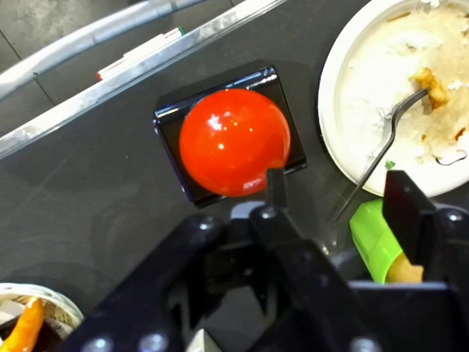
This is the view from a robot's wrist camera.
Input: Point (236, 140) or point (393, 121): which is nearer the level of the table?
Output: Point (393, 121).
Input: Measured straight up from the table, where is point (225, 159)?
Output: Roughly 0.108 m.
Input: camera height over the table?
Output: Roughly 0.399 m.
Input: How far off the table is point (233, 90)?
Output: Roughly 0.083 m.
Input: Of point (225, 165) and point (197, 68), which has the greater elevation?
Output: Point (225, 165).
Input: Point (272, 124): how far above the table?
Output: Roughly 0.098 m.
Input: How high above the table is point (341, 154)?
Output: Roughly 0.020 m.
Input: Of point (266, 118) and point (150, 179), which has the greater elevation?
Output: Point (266, 118).
